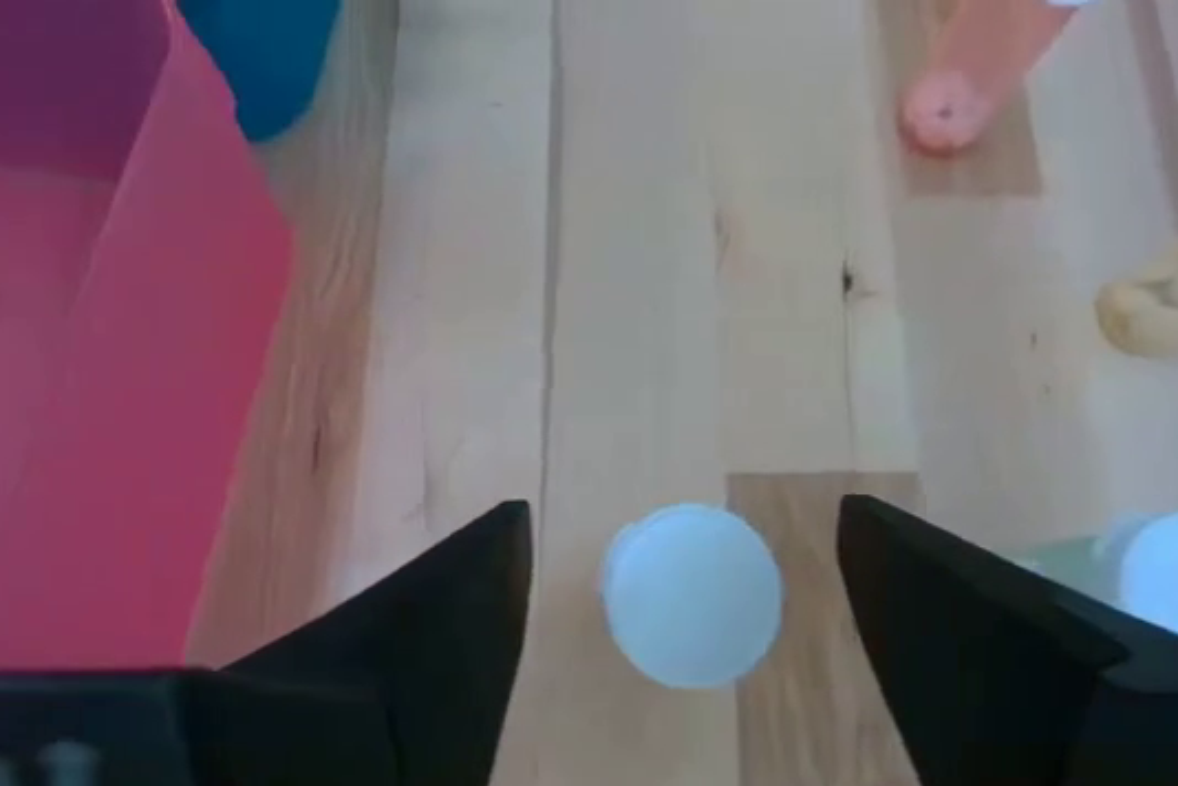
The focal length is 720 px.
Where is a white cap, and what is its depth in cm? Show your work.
Position in the image: (689, 577)
Opposite edges: (651, 514), (734, 680)
Span in pixels = √((734 − 651)² + (680 − 514)²) = 186 px
True span ≈ 2.6 cm
Depth = focal length × true span ÷ span in pixels = 720 × 2.6 ÷ 186 = 10.1 cm
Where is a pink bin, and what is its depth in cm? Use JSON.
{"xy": [76, 151], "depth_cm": 17.6}
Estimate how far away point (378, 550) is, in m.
0.164
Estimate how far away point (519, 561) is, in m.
0.095
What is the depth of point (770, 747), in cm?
15.4
